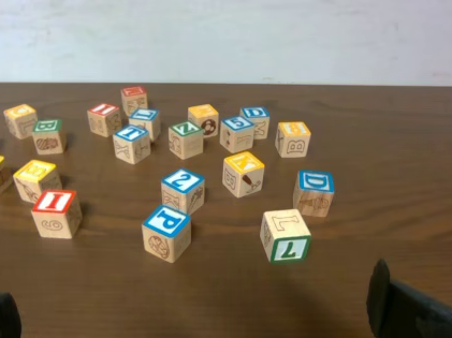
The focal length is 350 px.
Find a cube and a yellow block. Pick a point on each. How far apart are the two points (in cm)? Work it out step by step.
Cube: pixel (184, 184), depth ≈ 31.8 cm
Yellow block: pixel (243, 161), depth ≈ 34.6 cm
Gap in the image plane ≈ 6.3 cm
Depth gap = 34.6 - 31.8 = 2.8 cm
Total distance = sqrt(gap in the image plane^2 + depth gap^2) = sqrt(6.3^2 + 2.8^2) = 6.9 cm
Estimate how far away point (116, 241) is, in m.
0.304
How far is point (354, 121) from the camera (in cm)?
47.5
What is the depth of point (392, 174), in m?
0.382
